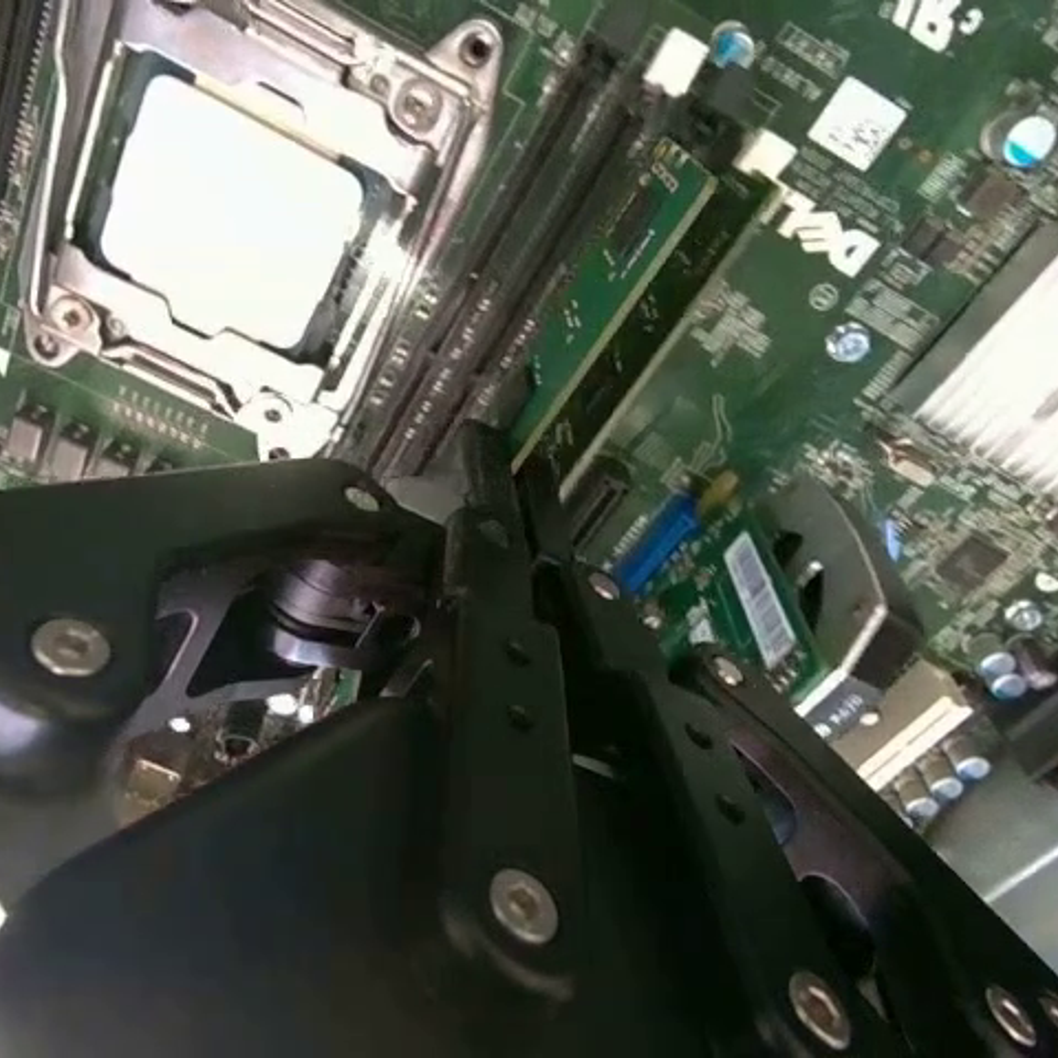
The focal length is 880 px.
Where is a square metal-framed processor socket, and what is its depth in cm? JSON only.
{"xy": [256, 175], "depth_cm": 16.2}
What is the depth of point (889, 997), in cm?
8.7
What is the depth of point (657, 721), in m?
0.095
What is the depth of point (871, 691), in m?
0.138
